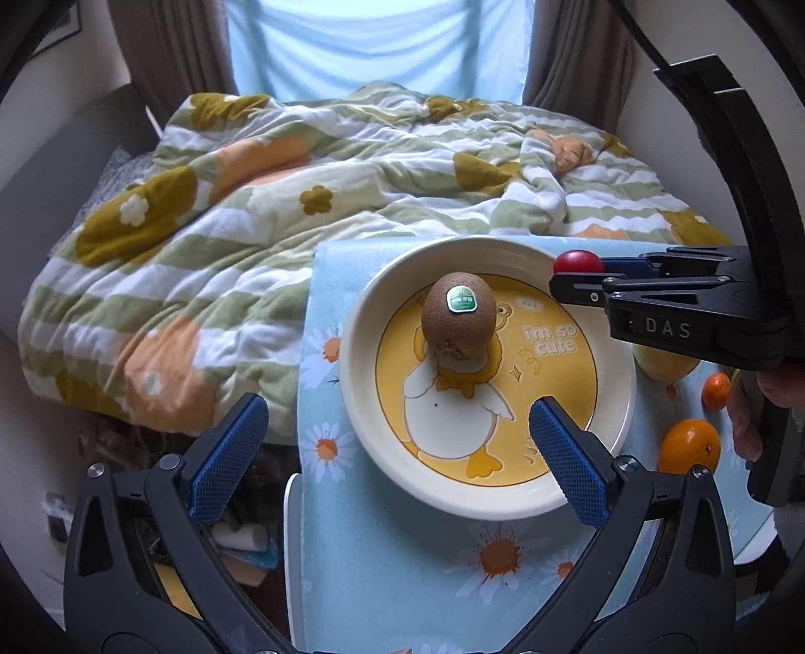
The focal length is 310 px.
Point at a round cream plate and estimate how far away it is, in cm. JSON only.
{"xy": [359, 382], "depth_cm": 18.1}
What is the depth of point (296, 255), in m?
0.540
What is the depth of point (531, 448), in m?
0.171
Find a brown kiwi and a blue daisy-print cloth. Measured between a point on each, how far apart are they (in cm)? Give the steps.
Brown kiwi: at (456, 322), depth ≈ 18.6 cm
Blue daisy-print cloth: at (392, 568), depth ≈ 13.6 cm
Gap across the image ≈ 15.1 cm
Depth gap = 18.6 - 13.6 = 5.0 cm
Straight-line distance = √(gap across the image² + depth gap²) = √(15.1² + 5.0²) = 15.9 cm
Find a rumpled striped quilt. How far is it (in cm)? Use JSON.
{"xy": [226, 212], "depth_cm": 52.9}
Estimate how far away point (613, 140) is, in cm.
84.0
